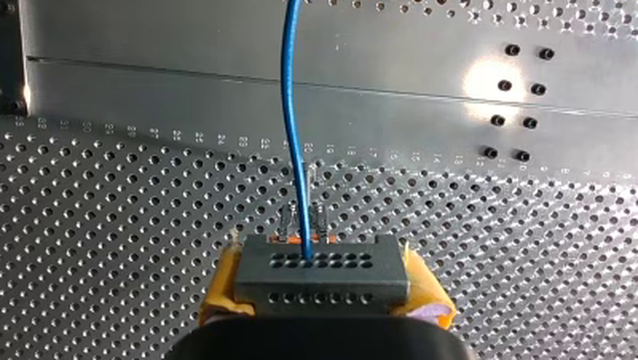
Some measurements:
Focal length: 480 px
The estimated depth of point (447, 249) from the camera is 47.2 centimeters.
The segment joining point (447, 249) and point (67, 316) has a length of 39.0 centimeters.
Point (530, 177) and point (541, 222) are 4.9 centimeters apart.
